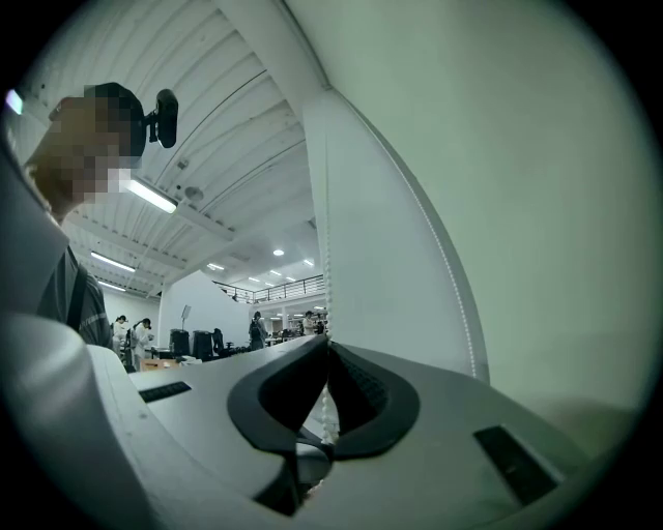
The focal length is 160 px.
Q: Report the depth value at the spot at (338,350). Use cm.
A: 9 cm
Q: The spot at (296,297): less than 210 cm from camera? (yes/no)
A: no
Q: Work out how far the spot at (199,187) is from the camera's viewpoint. Use cm.
A: 135 cm
